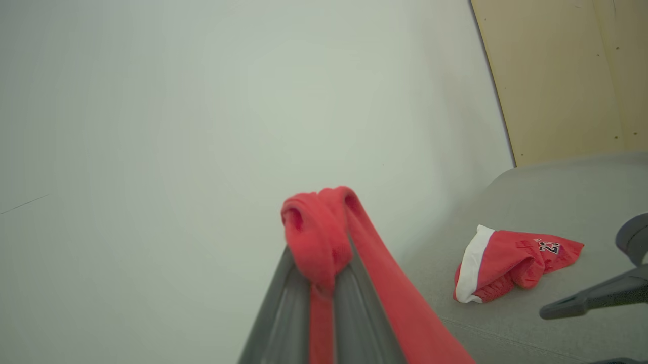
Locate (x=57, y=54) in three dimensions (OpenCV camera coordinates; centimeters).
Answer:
(-58.6, -27.1, 50.5)

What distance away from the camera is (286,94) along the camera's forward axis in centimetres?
79.4

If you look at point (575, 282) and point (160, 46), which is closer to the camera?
point (575, 282)

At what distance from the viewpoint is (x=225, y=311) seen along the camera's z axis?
0.659 m

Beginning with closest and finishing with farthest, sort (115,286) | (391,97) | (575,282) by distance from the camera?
(575,282) < (115,286) < (391,97)

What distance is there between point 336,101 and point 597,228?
774mm

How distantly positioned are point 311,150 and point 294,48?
0.344m

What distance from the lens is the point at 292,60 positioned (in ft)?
2.649

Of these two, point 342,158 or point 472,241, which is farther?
point 342,158

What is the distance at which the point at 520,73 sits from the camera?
1.283 metres

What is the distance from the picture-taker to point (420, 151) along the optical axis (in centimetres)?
108.9

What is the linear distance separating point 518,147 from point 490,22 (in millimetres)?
726

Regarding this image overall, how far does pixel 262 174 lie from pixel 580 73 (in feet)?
4.785

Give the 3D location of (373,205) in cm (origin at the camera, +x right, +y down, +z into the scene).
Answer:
(19.4, 11.0, 95.6)

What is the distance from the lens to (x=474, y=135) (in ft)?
4.286

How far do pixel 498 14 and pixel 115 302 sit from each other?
1921mm

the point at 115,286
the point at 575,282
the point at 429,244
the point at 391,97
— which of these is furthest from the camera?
the point at 391,97

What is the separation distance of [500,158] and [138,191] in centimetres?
172.6

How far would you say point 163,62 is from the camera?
24.43 inches

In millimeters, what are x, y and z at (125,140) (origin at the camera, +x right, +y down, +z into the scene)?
(-465, -85, 566)

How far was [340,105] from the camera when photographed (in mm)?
895

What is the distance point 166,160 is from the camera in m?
0.611

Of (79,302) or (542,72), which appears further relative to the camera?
(542,72)
